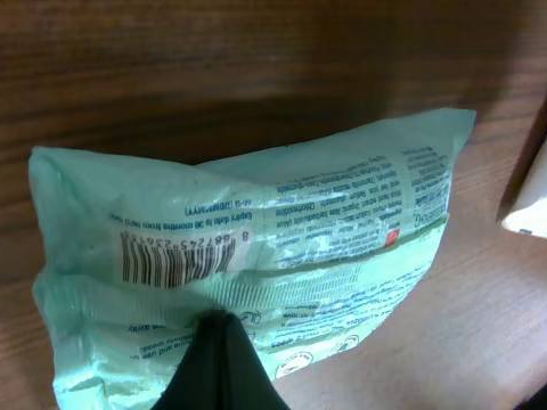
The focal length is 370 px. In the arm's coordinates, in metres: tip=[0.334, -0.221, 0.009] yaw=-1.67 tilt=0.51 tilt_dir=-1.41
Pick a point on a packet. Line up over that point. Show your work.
Packet: pixel (283, 235)
Going straight down, the gripper lands at: (182, 292)
Error right in the picture ≈ 0.015 m
Error up in the picture ≈ 0.028 m
Picture right, in the arm's axes = (cos(yaw), sin(yaw)) = (cos(-1.67), sin(-1.67)) = (-0.099, -0.995)
Picture up, in the arm's axes = (-sin(yaw), cos(yaw)) = (0.995, -0.099)
Move = error right · picture right + error up · picture up = 0.015 · (-0.099, -0.995) + 0.028 · (0.995, -0.099) = (0.026, -0.018) m
New position = tip + move = (0.334, -0.221) + (0.026, -0.018) = (0.360, -0.239) m
Length of the move = √(0.026² + (-0.018)²) = 0.032 m
Lined up to begin with (within 0.02 m)? 0.032 ≥ 0.02, so no
